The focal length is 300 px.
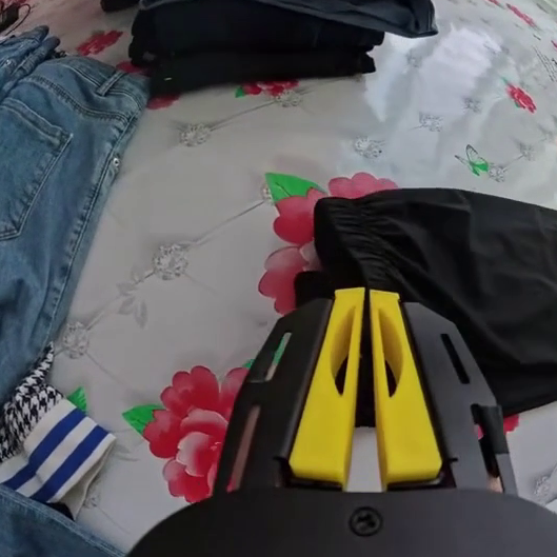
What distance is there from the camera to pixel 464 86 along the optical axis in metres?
0.366

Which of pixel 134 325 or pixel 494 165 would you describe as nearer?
pixel 134 325

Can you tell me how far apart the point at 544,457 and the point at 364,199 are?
372 millimetres

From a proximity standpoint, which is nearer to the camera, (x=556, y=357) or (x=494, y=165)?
(x=556, y=357)

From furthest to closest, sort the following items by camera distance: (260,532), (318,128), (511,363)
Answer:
1. (318,128)
2. (511,363)
3. (260,532)

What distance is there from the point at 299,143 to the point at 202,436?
0.298 m

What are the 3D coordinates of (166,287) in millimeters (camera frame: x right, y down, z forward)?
(-100, 7, 262)

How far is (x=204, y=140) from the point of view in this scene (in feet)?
1.007

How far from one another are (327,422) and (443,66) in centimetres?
56.4

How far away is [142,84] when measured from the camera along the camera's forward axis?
303 millimetres

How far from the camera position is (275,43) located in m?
0.302

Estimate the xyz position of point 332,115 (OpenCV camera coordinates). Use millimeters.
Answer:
(53, -195, 323)

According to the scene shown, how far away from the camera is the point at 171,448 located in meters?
0.226

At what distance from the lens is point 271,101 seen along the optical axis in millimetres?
326

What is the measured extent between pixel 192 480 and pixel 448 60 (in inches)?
26.93

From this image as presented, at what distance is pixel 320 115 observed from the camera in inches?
12.70

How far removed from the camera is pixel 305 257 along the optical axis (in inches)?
10.65

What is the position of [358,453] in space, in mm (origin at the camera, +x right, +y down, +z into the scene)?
(61, 151, 223)

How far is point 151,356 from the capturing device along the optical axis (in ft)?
0.810

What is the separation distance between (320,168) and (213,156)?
11.3 centimetres

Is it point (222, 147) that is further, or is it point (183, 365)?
point (222, 147)

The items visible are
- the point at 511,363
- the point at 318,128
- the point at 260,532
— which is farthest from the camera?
the point at 318,128

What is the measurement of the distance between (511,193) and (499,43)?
1.690 feet
